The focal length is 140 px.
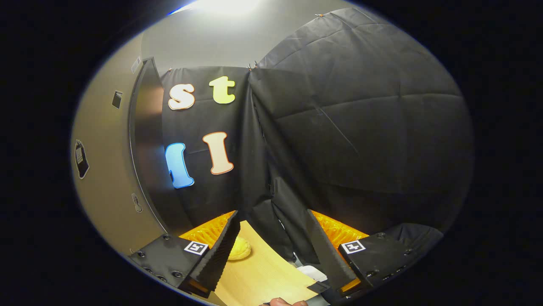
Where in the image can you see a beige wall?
(106,179)

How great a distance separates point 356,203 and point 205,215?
0.905 m

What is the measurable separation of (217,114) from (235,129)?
0.174 metres

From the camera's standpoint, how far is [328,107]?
448 millimetres

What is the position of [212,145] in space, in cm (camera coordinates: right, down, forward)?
(-38.0, -7.5, 80.2)

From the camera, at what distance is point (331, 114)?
44.5cm

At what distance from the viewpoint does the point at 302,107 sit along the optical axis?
0.560 metres

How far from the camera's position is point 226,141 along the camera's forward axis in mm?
859

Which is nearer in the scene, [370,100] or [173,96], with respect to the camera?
[370,100]

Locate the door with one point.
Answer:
(146, 140)

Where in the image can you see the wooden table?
[263, 276]

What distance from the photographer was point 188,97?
0.678 m

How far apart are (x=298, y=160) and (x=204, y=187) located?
2.025ft

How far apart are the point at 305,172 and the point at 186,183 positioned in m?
0.675

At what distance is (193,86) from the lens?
0.691 meters

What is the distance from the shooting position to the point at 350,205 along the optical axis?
453 mm

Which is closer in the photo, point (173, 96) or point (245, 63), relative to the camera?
point (173, 96)

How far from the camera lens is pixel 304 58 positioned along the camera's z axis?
17.84 inches

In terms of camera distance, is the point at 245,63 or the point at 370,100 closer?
the point at 370,100

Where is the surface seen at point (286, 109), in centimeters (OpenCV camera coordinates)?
(7.8, -27.2, 64.3)
